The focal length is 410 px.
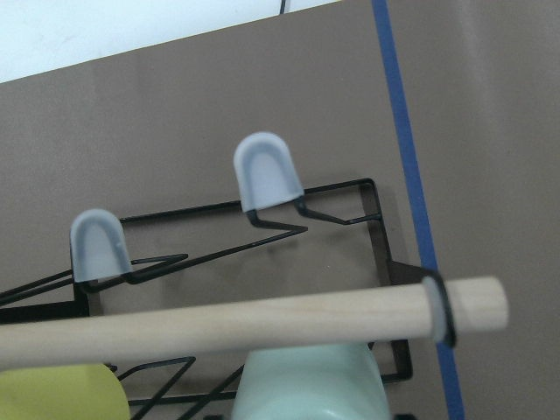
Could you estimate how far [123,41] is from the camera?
1.347 feet

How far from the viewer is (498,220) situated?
0.272 m

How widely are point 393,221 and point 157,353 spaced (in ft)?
0.668

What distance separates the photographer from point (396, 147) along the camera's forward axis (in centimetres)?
28.8

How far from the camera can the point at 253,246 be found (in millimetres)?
296

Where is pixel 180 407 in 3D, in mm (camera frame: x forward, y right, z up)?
(293, -72, -141)

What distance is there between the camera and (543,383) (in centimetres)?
25.7

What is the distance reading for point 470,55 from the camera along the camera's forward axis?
286 mm

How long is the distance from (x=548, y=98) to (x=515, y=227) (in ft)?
0.298

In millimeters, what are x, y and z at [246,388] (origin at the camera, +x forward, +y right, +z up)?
(147, -12, -64)

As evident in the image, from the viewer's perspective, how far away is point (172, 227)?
309 millimetres

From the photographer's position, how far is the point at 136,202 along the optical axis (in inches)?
12.46

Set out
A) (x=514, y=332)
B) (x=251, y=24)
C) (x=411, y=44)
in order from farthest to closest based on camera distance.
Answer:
(x=251, y=24) → (x=411, y=44) → (x=514, y=332)

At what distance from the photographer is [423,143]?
11.23 inches

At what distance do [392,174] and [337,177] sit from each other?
1.51 inches

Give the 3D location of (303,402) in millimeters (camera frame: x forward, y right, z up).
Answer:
(129, 7, -61)

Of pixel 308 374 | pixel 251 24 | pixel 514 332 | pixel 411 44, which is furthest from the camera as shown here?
pixel 251 24

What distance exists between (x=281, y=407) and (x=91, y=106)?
29.5cm

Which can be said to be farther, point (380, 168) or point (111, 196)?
point (111, 196)

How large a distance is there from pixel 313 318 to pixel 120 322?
0.058 meters

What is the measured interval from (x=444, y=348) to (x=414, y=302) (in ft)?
0.620

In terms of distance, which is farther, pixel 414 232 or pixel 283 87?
pixel 283 87

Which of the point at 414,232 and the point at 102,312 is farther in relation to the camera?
the point at 102,312
